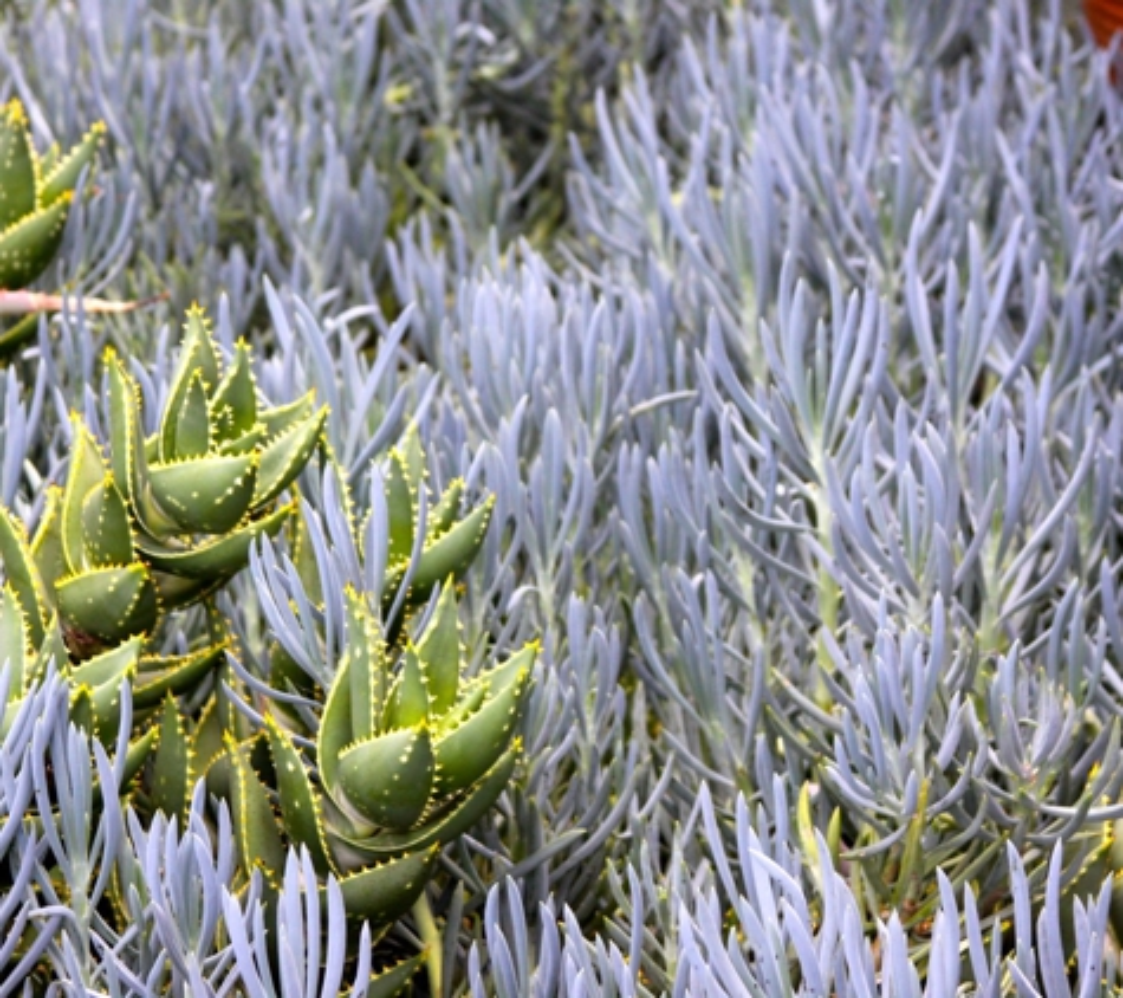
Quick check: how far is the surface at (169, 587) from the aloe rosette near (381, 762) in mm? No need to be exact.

168

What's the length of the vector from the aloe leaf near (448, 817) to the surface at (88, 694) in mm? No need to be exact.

153

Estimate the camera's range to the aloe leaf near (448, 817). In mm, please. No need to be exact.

976

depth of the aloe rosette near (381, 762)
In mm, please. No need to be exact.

938

